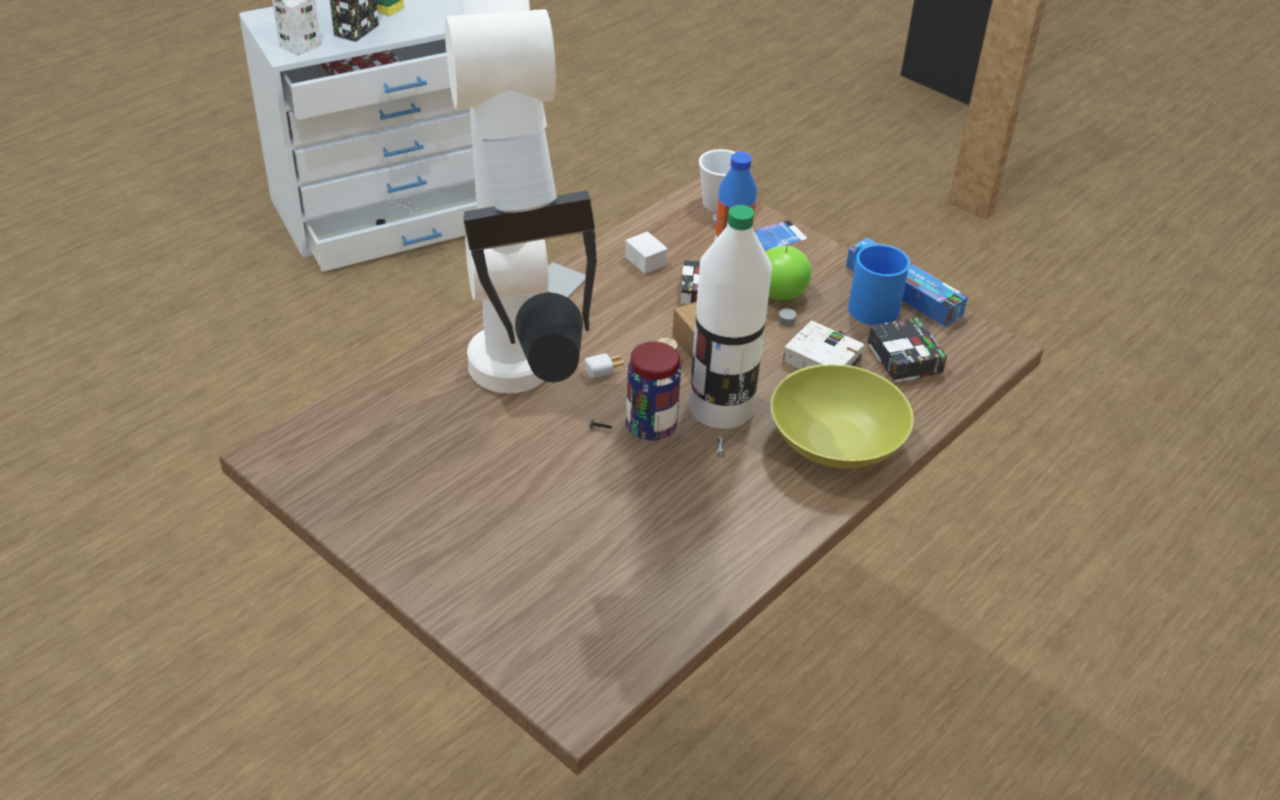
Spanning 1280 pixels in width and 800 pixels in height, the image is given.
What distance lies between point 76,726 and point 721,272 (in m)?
1.61

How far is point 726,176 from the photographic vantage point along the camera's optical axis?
1993 millimetres

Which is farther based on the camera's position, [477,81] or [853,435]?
[853,435]

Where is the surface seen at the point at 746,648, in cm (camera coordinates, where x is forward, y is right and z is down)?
(270.0, 21.0, 49.1)

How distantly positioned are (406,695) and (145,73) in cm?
256.8

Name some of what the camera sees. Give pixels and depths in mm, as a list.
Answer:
- mug (878,283): 1920 mm
- tile (564,280): 2016 mm

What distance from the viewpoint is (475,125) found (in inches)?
64.28

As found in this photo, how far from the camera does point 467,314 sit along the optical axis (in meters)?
1.96

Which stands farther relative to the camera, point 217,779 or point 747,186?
point 217,779

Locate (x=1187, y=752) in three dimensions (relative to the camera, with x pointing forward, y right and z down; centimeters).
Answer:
(255.8, 102.4, 65.9)

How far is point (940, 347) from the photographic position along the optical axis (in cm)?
188.7

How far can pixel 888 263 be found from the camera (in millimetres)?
1979

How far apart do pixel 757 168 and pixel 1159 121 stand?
1.33 meters

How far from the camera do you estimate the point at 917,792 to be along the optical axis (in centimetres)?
247.3

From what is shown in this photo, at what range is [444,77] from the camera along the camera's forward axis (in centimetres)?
337.4

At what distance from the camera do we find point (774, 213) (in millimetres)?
2173

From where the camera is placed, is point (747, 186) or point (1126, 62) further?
point (1126, 62)

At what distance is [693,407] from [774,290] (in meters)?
0.26
